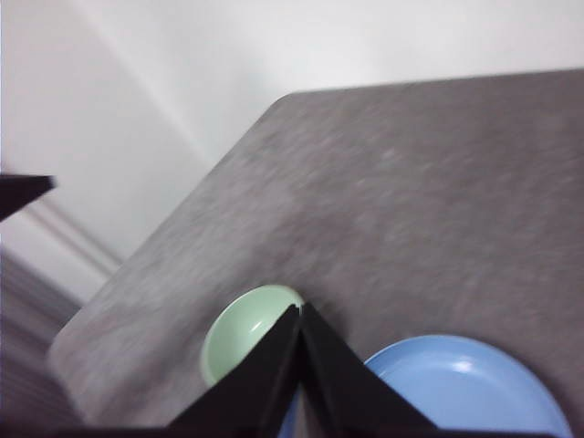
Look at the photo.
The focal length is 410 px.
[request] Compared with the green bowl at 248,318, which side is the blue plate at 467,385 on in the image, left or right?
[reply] Right
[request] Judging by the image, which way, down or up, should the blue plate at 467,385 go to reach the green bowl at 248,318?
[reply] Up
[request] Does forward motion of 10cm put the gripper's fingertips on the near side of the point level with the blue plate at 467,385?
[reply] Yes
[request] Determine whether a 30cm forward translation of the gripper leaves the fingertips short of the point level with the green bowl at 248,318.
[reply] Yes
